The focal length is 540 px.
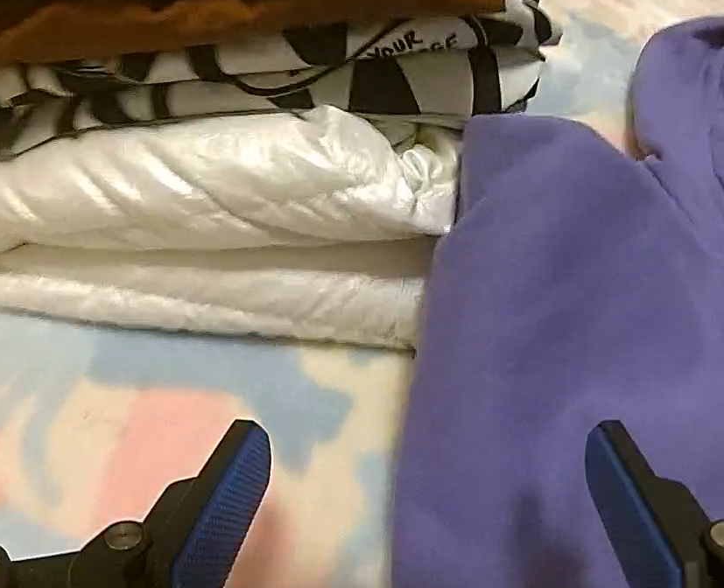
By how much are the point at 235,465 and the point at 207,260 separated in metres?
0.140

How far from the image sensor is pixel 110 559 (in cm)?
7.1

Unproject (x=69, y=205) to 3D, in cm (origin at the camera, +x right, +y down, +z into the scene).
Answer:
(-12.4, -3.6, 20.3)

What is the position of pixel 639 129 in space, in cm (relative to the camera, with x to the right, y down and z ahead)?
(20.1, -12.2, 34.8)

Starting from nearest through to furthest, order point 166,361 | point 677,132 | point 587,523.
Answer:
1. point 587,523
2. point 166,361
3. point 677,132

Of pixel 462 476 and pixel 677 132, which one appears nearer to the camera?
pixel 462 476

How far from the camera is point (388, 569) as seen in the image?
0.591 feet

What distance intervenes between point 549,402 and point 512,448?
0.077 ft

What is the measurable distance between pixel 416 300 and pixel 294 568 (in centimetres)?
11.6

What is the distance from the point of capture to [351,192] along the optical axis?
19.6 cm

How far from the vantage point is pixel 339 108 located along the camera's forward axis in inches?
7.98

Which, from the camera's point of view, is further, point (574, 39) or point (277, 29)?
point (574, 39)

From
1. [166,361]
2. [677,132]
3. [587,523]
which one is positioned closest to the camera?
[587,523]

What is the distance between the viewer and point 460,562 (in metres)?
0.166

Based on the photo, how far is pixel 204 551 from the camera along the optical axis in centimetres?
8.1

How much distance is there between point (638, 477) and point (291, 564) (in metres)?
0.138

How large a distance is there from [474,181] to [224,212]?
9.5cm

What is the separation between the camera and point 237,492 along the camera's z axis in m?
0.100

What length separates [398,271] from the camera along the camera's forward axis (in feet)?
0.725

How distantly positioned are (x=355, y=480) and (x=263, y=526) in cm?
4.0

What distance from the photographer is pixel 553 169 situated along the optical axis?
0.185m

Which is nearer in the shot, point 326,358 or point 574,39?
point 326,358

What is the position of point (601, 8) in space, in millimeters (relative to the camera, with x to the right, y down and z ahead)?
(272, -339, 529)
